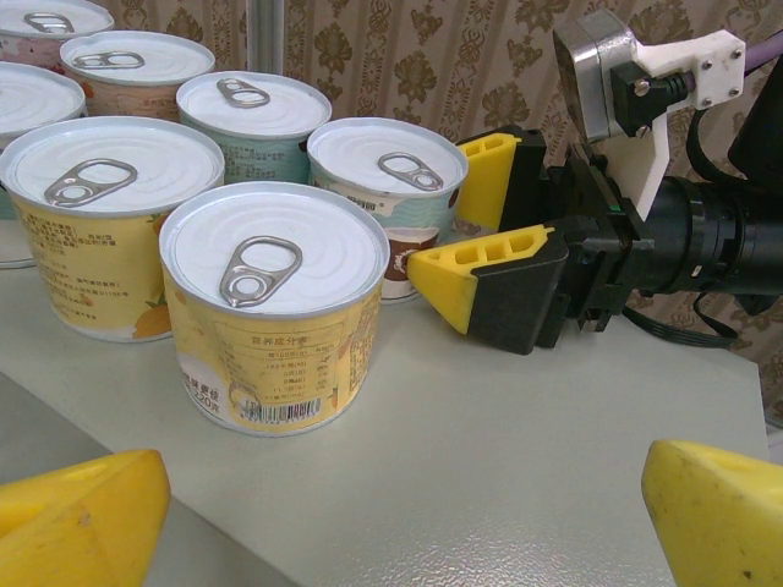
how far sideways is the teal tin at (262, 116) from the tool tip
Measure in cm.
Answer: In the left-right direction, the teal tin at (262, 116) is displaced from the claw by 6.8 centimeters left.
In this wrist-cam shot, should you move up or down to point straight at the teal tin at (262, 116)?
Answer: To aim directly at the teal tin at (262, 116), the end effector must shift, in its own camera frame, up.
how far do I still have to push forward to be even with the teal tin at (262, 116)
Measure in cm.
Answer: The fingertips would draw even with the teal tin at (262, 116) after a forward move of 17.7 centimeters.
